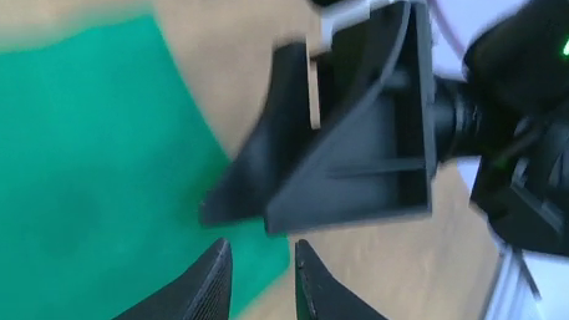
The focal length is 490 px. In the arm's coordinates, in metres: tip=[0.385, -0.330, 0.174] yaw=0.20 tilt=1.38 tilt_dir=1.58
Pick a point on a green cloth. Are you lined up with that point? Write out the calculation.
Green cloth: at (46, 171)
Going straight down, the gripper lands at: (61, 313)
Gap right in the image ≈ -0.024 m
Gap up in the image ≈ 0.070 m
Image right, in the arm's axes = (cos(yaw), sin(yaw)) = (cos(0.20), sin(0.20)) = (0.980, 0.199)
Image up, in the arm's axes = (-sin(yaw), cos(yaw)) = (-0.199, 0.980)
Move = gap right * image right + gap up * image up = -0.024 * (0.980, 0.199) + 0.070 * (-0.199, 0.980) = (-0.037, 0.064) m
New position = tip + move = (0.385, -0.330) + (-0.037, 0.064) = (0.348, -0.266) m
Distance to move = sqrt((-0.037)^2 + 0.064^2) = 0.074 m
Lined up (within 0.02 m)? 0.074 >= 0.02, so no
